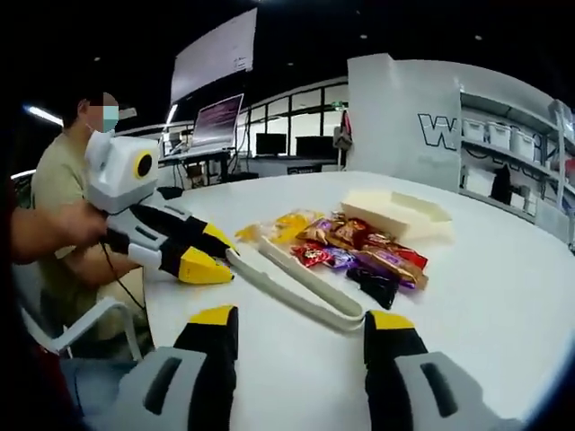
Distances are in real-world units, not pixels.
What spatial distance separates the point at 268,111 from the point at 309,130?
157.2 cm

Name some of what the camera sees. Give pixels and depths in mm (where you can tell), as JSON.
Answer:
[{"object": "person", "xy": [67, 193]}, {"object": "white chair", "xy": [82, 328]}, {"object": "empty cream tray", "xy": [396, 211], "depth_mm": 355}]

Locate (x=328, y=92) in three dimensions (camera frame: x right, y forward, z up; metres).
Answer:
(0.611, 3.215, 2.765)

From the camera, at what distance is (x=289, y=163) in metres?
2.266

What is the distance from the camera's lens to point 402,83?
73.29 inches

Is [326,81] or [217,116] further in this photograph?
[326,81]

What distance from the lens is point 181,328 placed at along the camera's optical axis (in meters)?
0.103

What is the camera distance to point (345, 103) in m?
3.060

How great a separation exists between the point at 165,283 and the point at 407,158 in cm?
281.7

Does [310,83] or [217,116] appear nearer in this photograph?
[217,116]

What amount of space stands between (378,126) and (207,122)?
240.1 centimetres

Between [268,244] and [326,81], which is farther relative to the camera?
[326,81]

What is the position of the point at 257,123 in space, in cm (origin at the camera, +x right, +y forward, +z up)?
(-117.4, 472.9, 289.7)

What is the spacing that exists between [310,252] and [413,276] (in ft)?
0.344

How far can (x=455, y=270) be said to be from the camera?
6.68 inches

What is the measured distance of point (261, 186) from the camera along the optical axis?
0.585 m

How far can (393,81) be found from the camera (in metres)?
1.894

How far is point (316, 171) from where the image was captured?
252.5 cm
